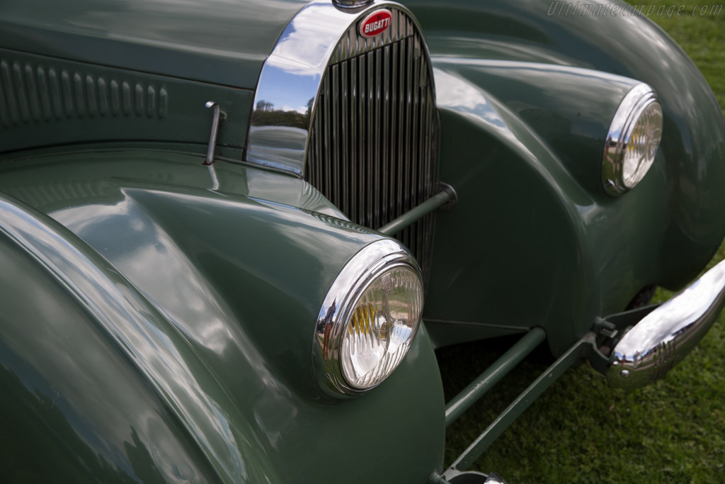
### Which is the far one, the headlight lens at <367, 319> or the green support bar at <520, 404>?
the green support bar

